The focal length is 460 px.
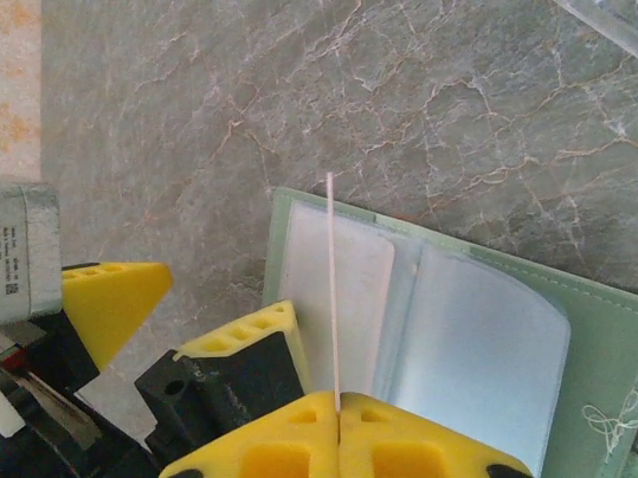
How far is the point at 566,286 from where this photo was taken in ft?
0.433

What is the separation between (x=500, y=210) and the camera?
0.147 metres

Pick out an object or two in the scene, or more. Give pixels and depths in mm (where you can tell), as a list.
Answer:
- card holder (619, 350): 122 mm
- pale pink credit card (334, 291)

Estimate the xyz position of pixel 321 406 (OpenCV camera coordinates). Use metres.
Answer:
(0.000, 0.030, 0.083)

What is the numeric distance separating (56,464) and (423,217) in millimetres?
149

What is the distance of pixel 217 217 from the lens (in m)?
0.276

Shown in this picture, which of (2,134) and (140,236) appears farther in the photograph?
(2,134)

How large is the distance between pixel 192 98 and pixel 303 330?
171mm

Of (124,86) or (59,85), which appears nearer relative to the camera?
(124,86)

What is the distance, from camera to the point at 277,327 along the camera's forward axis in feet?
0.572

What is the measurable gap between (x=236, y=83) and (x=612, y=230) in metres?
0.206

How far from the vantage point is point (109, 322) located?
243 millimetres

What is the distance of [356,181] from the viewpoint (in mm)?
193

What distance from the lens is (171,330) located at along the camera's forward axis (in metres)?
0.324

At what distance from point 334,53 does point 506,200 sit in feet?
0.341

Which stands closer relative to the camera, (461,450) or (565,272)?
(461,450)

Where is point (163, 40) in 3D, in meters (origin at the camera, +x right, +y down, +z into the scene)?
(-0.109, -0.139, 0.329)

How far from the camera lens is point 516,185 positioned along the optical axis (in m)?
0.143
